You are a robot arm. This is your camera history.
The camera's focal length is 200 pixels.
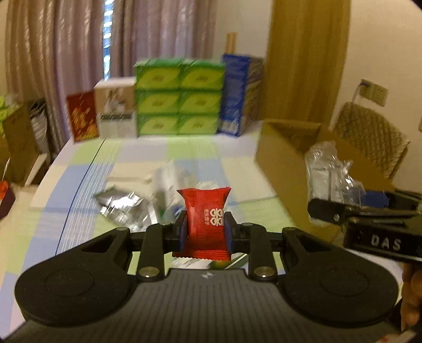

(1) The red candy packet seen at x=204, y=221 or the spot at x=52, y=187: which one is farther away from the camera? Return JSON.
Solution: {"answer": "spot at x=52, y=187"}
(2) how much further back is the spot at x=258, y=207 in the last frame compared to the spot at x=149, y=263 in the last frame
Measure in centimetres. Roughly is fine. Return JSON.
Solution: {"answer_cm": 34}
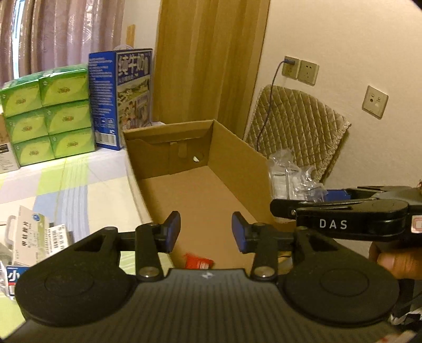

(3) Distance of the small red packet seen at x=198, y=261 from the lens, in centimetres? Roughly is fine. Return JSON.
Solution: {"answer_cm": 28}
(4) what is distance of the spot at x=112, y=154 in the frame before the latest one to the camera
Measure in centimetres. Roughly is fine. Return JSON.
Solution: {"answer_cm": 52}
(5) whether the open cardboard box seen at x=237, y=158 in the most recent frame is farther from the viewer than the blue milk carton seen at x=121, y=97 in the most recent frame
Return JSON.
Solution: {"answer": false}
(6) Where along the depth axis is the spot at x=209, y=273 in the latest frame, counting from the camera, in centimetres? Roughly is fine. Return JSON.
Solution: {"answer_cm": 6}
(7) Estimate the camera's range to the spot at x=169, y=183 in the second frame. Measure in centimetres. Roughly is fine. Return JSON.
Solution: {"answer_cm": 44}
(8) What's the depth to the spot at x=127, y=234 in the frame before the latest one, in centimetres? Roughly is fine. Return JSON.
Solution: {"answer_cm": 9}
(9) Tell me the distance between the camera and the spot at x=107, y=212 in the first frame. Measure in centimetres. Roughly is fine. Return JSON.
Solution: {"answer_cm": 32}
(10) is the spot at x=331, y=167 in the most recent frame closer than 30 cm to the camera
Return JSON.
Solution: {"answer": false}
